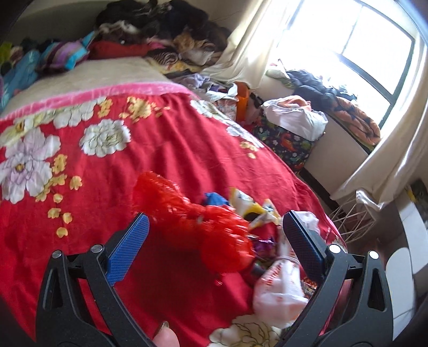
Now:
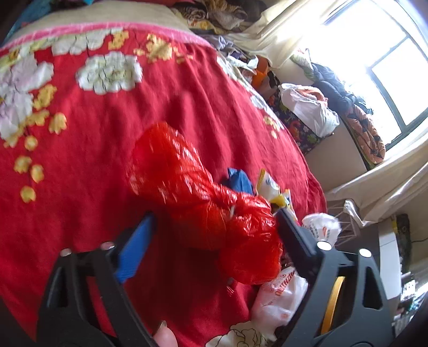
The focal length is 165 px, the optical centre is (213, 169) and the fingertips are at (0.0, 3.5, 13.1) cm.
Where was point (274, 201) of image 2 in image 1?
[251, 210]
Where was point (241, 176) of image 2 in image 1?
[214, 196]
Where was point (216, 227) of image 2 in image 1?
[186, 231]
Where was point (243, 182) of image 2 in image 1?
[216, 200]
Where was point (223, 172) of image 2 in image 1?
[202, 197]
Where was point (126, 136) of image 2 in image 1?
[126, 185]
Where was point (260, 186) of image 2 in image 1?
[233, 201]
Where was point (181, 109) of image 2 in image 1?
[163, 156]
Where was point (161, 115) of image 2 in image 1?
[149, 164]
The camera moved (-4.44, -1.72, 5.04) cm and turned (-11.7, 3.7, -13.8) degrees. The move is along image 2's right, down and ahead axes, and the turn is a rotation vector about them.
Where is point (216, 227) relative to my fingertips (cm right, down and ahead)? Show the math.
Same point in image 1: (186, 231)
Lens distortion: small
Corrected for the turn = (186, 231) rotated by (11.7, -3.7, 13.8) degrees = (167, 187)
Parallax in x = 167 - 216 = -49 px
Pixels from centre = 167 - 213 = -46 px
Depth = (focal length × move right - pixels from centre × move ahead) / parallax = (165 × (-4.44) - (-46) × 5.04) / (-49) = (-732.6 - (-231.84)) / (-49) = -500.76 / (-49) = 10.2 cm
Right of the camera = (x - centre x) × depth / focal length = (216 - 213) × 10.2 / 165 = 0.2 cm
Down from the camera = (y - centre y) × depth / focal length = (227 - 169) × 10.2 / 165 = 3.6 cm
From the fingertips = (right, down, depth) - fingertips = (0.2, 3.6, 10.2) - (0.0, 3.5, 13.1) = (0.2, 0.1, -2.9) cm
Between the fingers? maybe
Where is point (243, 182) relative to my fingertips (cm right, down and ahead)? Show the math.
Same point in image 1: (216, 200)
Lens distortion: small
Corrected for the turn = (216, 200) rotated by (11.7, -3.7, 13.8) degrees = (202, 165)
Parallax in x = 202 - 243 = -41 px
Pixels from centre = 202 - 213 = -11 px
Depth = (focal length × move right - pixels from centre × move ahead) / parallax = (165 × (-4.44) - (-11) × 5.04) / (-41) = (-732.6 - (-55.44)) / (-41) = -677.16 / (-41) = 16.5 cm
Right of the camera = (x - centre x) × depth / focal length = (243 - 213) × 16.5 / 165 = 3.0 cm
Down from the camera = (y - centre y) × depth / focal length = (182 - 169) × 16.5 / 165 = 1.3 cm
From the fingertips = (right, down, depth) - fingertips = (3.0, 1.3, 16.5) - (0.0, 3.5, 13.1) = (3.0, -2.2, 3.4) cm
Between the fingers? no
